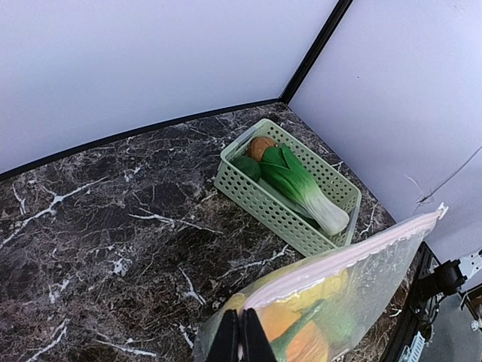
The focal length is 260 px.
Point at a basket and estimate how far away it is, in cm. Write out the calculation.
Position in the image: (260, 200)
Endpoints: (231, 143), (352, 238)
Span in pixels = √((352 - 231)² + (238 - 143)²) = 154 px
Actual span ≈ 29.7 cm
Distance = focal length · actual span / span in pixels = 260 · 29.7 / 154 = 50.1 cm
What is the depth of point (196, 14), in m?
0.420
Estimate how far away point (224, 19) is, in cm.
47.3
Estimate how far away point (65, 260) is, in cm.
31.9
